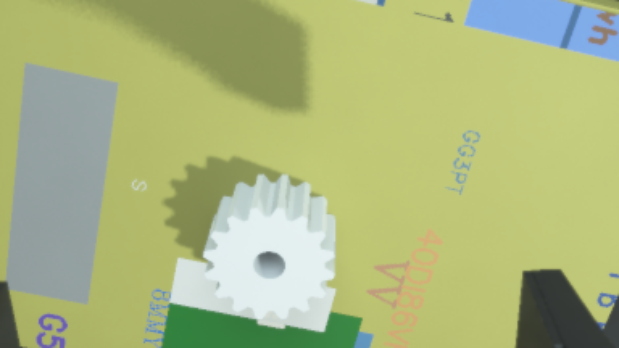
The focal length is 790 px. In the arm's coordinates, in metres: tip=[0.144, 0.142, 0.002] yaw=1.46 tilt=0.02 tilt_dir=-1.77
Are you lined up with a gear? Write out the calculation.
Gear: at (281, 231)
Going straight down, the gripper lands at: (291, 154)
Gap right in the picture ≈ -0.002 m
Gap up in the picture ≈ -0.011 m
Picture right, in the arm's axes = (cos(yaw), sin(yaw)) = (cos(1.46), sin(1.46)) = (0.111, 0.994)
Picture up, in the arm's axes = (-sin(yaw), cos(yaw)) = (-0.994, 0.111)
Move = gap right · picture right + gap up · picture up = -0.002 · (0.111, 0.994) + (-0.011) · (-0.994, 0.111) = (0.011, -0.003) m
New position = tip + move = (0.144, 0.142) + (0.011, -0.003) = (0.155, 0.139) m
Distance to move = √(0.011² + (-0.003)²) = 0.011 m
Lined up (within 0.02 m)? 0.011 < 0.02, so yes
